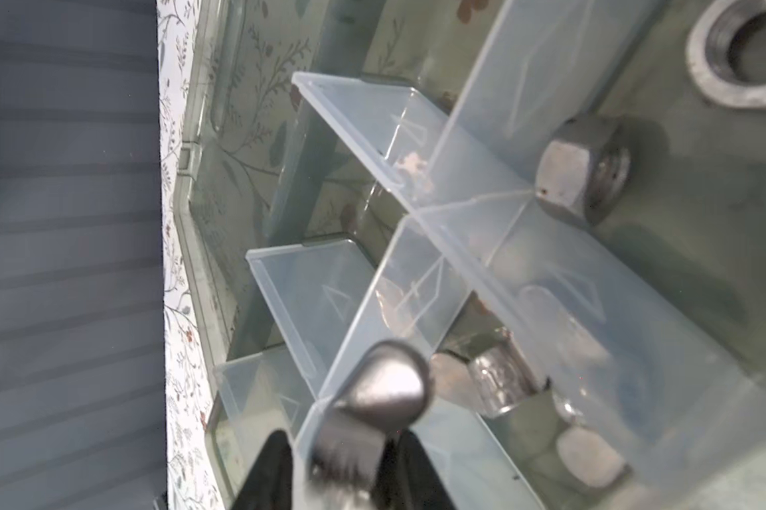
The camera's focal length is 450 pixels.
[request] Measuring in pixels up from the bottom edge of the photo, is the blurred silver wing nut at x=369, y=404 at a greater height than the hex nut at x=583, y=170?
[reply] no
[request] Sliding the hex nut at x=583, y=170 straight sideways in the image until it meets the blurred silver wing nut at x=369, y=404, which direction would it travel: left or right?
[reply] left
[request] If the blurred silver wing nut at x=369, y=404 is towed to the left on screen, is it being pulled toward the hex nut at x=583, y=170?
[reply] no
